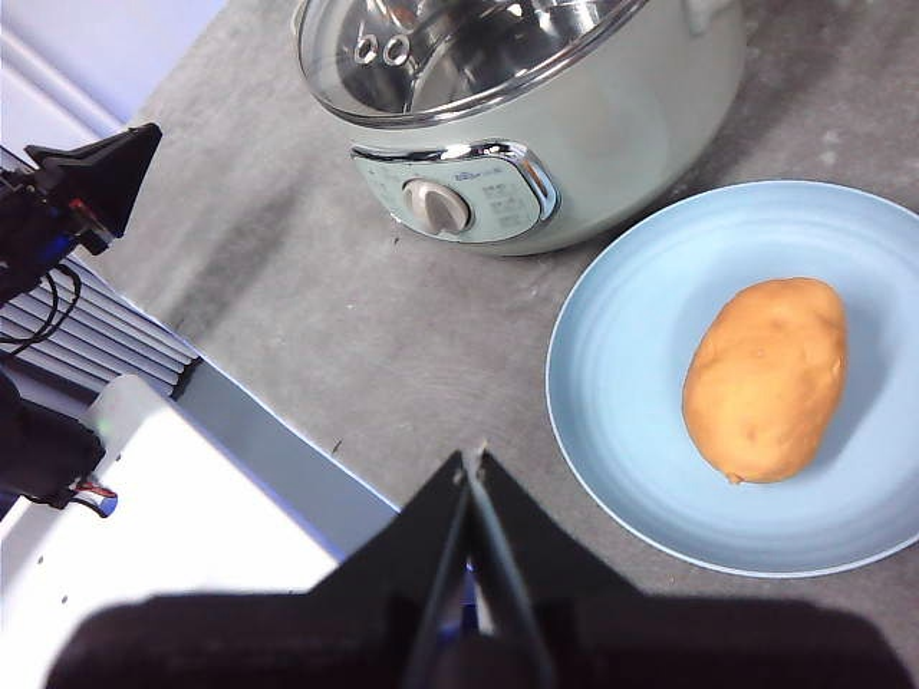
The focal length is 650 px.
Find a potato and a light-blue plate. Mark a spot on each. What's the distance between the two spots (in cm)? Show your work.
Potato: at (764, 383), depth: about 26.4 cm
Light-blue plate: at (636, 315), depth: about 36.1 cm
Gap in the image plane: about 4.2 cm
Depth gap = 36.1 - 26.4 = 9.7 cm
Total distance = sqrt(gap in the image plane^2 + depth gap^2) = sqrt(4.2^2 + 9.7^2) = 10.6 cm
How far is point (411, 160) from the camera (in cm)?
33.3
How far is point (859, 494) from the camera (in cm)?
27.8
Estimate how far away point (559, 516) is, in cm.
33.5
